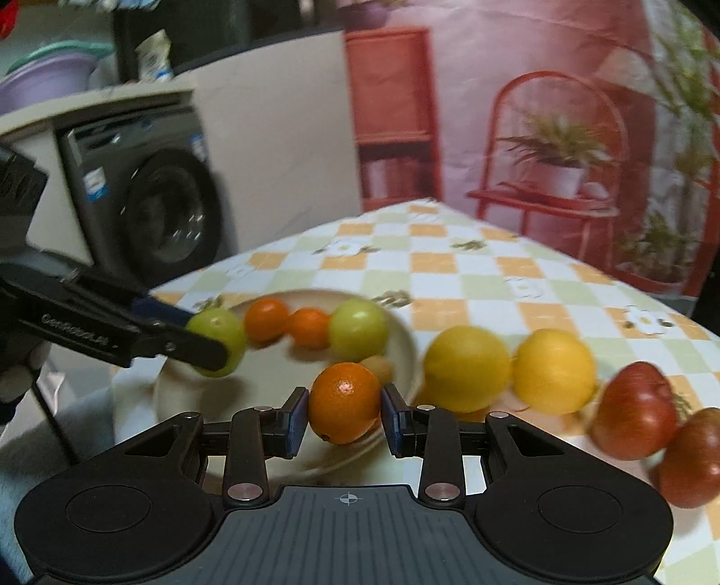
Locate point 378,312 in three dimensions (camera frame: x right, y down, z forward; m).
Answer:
(0.024, -0.002, 0.240)

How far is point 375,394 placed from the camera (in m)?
0.14

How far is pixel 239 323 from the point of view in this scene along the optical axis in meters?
0.21

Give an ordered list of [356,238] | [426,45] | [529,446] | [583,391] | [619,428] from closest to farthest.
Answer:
[529,446]
[619,428]
[583,391]
[356,238]
[426,45]

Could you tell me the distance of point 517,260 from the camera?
38.4cm

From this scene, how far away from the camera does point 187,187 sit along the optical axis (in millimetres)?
1034

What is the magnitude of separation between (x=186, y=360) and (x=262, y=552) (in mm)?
155

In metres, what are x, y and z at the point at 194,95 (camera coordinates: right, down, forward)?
(-0.578, -0.846, 0.989)

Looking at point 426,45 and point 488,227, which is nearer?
point 488,227

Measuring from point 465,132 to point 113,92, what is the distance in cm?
98.9

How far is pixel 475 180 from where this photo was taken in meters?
0.74

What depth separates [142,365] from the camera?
28.2 cm

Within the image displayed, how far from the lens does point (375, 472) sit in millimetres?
182

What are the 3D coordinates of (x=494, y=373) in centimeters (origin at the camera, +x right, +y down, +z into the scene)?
(8.9, 3.5, 18.4)

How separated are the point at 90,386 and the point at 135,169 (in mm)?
637

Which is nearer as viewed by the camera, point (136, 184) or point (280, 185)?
point (136, 184)

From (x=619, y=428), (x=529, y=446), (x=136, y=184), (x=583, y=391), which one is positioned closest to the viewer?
(x=529, y=446)

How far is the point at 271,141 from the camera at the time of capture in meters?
1.07

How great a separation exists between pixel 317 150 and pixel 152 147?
1.826 feet

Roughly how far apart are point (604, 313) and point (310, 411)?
32.2 centimetres

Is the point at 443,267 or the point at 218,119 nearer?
the point at 443,267

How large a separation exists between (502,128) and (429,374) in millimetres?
733

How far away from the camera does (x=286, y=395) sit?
235 mm
